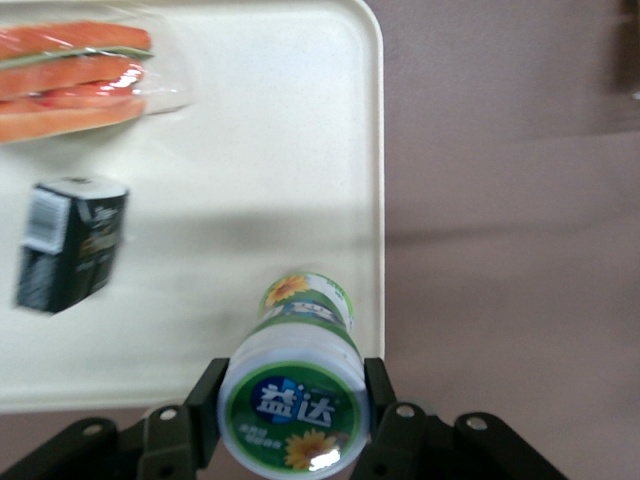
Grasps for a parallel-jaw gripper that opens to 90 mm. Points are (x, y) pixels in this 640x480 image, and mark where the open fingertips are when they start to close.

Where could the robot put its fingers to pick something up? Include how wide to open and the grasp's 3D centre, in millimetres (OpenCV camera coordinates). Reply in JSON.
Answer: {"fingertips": [[81, 306], [85, 168]], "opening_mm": 88, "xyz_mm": [-148, 0, 234]}

